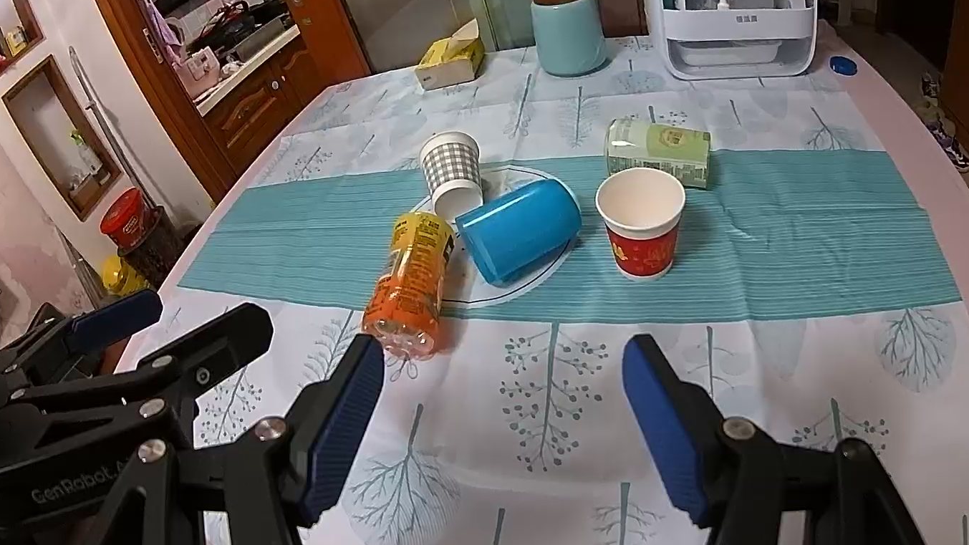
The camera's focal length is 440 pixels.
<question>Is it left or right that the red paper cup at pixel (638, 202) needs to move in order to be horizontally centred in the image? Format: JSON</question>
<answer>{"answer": "left"}</answer>
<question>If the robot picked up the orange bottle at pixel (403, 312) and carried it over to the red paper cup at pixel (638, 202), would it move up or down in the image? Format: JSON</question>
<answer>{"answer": "up"}</answer>
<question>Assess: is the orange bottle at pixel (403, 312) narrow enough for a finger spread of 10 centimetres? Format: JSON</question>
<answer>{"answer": true}</answer>
